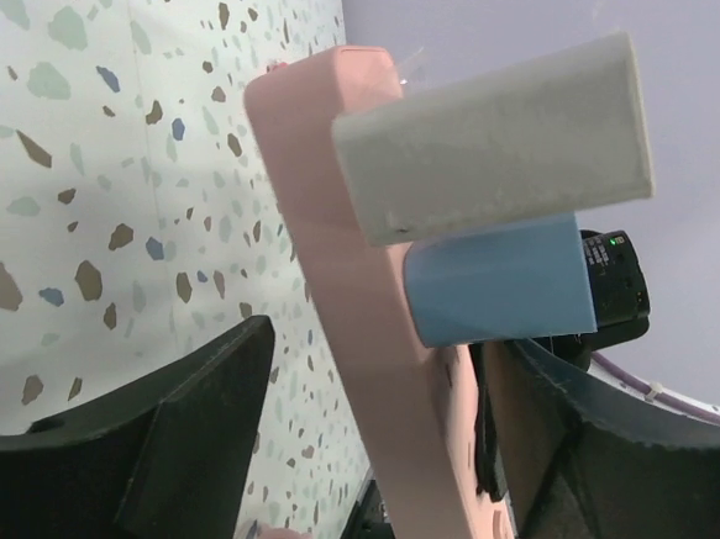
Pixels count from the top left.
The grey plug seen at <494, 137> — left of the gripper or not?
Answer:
nope
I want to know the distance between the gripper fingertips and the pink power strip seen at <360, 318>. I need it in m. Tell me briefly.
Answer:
Right now, the pink power strip seen at <360, 318> is 0.032 meters from the gripper tips.
